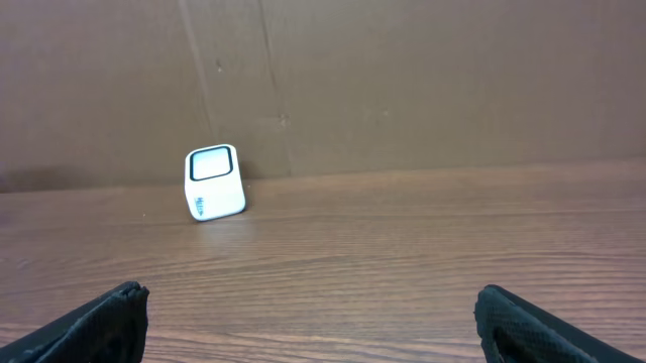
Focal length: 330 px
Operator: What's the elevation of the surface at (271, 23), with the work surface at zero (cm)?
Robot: 28.0 cm.
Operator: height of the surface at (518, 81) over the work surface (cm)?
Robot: 14.3 cm.
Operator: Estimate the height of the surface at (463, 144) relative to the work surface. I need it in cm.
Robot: 4.2 cm.
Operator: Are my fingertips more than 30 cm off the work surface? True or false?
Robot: False.
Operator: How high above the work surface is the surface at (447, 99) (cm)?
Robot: 12.5 cm.
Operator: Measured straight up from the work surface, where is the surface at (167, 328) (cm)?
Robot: 0.0 cm.
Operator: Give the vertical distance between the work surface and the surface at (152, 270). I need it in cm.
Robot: 0.0 cm.
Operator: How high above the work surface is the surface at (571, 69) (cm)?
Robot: 15.4 cm.
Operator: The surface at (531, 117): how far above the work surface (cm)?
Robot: 8.3 cm.
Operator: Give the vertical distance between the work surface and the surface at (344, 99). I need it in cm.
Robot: 14.1 cm.
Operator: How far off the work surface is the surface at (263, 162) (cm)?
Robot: 3.2 cm.
